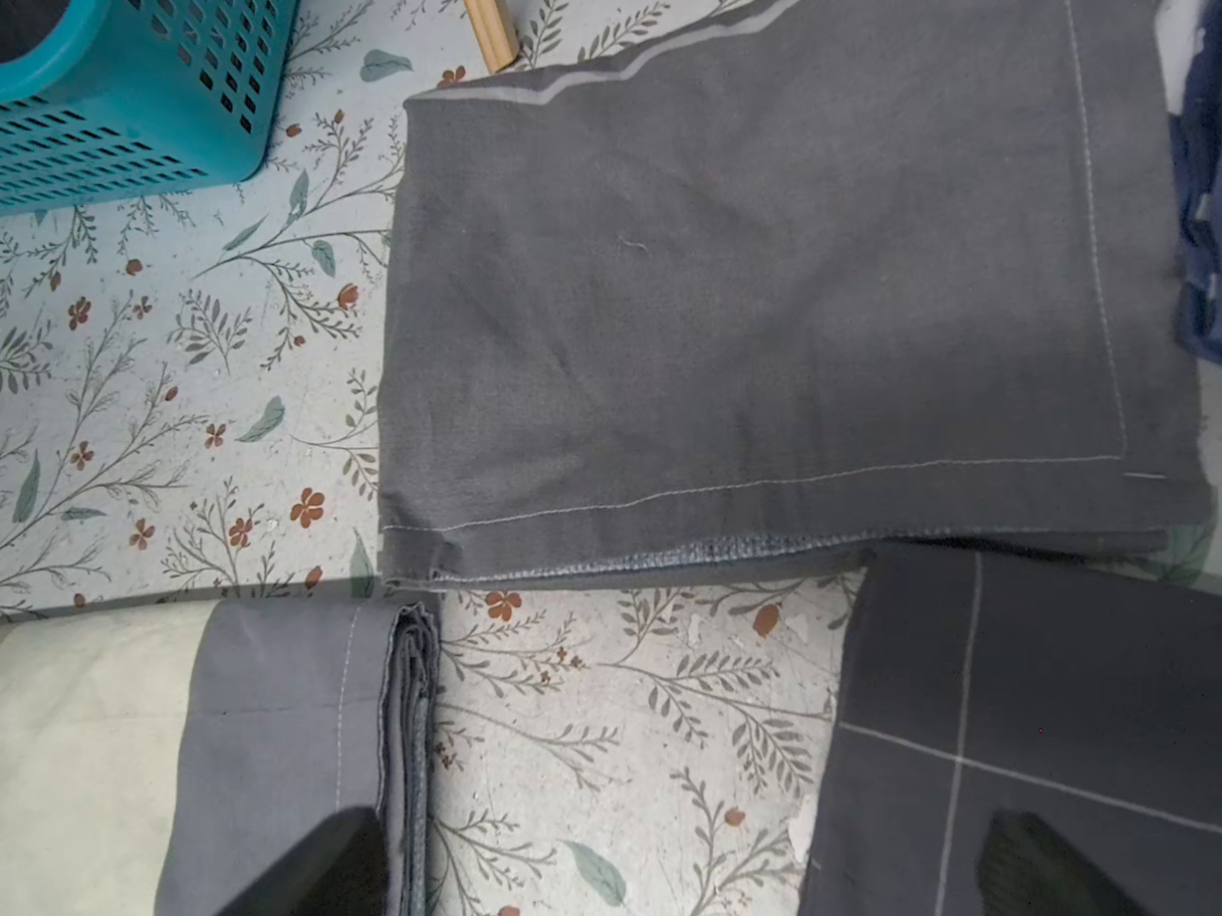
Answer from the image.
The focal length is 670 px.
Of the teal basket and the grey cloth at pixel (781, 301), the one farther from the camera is the teal basket.
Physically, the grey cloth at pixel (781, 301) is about 28 centimeters in length.
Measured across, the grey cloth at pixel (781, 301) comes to 19 centimeters.
